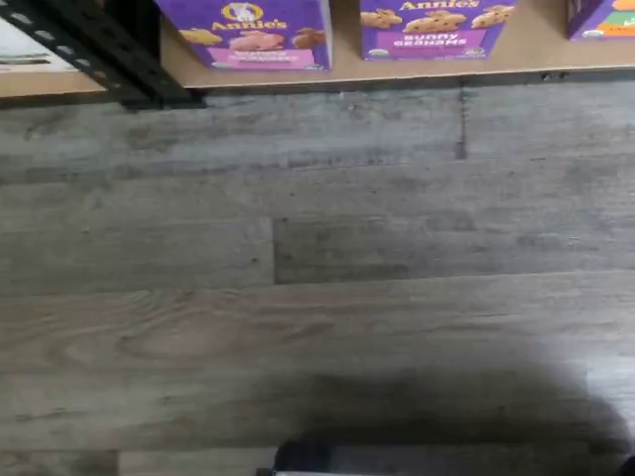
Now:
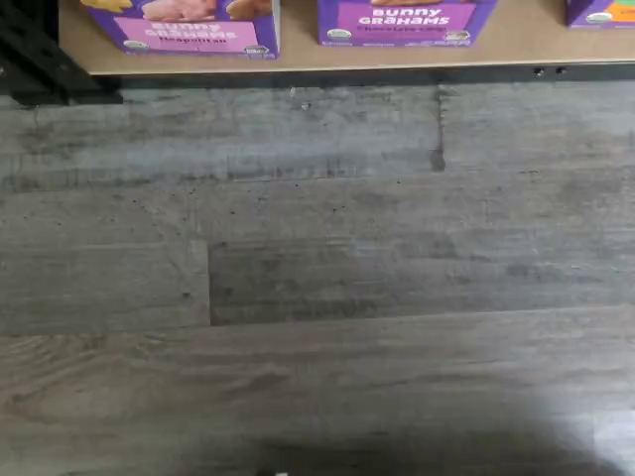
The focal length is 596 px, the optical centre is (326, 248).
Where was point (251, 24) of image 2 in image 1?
[310, 50]
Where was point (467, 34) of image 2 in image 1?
[482, 49]
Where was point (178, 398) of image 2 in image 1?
[250, 340]
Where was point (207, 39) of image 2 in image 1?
[276, 61]
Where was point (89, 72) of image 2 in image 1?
[184, 86]
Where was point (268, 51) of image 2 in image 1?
[322, 67]
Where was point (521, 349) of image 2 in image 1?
[527, 306]
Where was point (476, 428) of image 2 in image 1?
[488, 369]
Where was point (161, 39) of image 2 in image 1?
[240, 61]
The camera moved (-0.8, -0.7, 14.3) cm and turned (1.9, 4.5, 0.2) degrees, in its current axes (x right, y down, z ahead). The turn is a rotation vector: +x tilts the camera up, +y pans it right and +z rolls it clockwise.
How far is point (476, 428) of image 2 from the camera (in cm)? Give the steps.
Same point in image 1: (488, 369)
Lens distortion: small
Corrected for the turn = (488, 369) rotated by (-1.9, -4.5, -0.2) degrees = (440, 387)
Parallax in y = 387 - 428 = -41 px
Pixels from centre = 387 - 248 = 139 px
Depth = (focal length · move down - pixels from centre · move ahead) / parallax = (596 · (-0.7) - 139 · 14.3) / (-41) = (-417.2 - 1987.7) / (-41) = -2404.9 / (-41) = 58.7 cm
